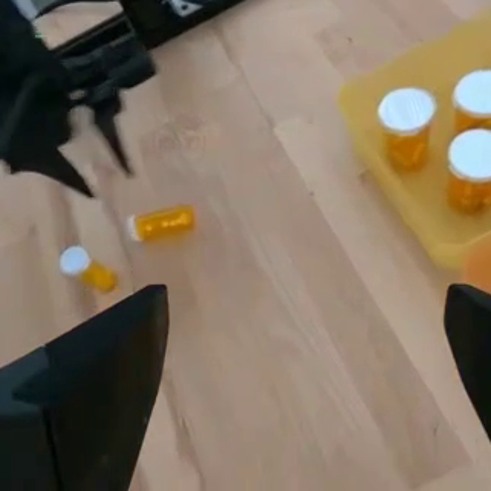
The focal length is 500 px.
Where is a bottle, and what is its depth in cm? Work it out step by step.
Pixel: (161, 224)
Edge pixels: (129, 231), (193, 217)
Span in pixels = √((193 - 129)² + (231 - 217)²) = 66 px
Actual span ≈ 6.8 cm
Distance from the camera = focal length · actual span / span in pixels = 500 · 6.8 / 66 = 51.5 cm
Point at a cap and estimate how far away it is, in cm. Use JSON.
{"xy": [481, 155], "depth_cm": 37.6}
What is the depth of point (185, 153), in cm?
54.0
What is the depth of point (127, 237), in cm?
50.8
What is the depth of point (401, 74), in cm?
45.5
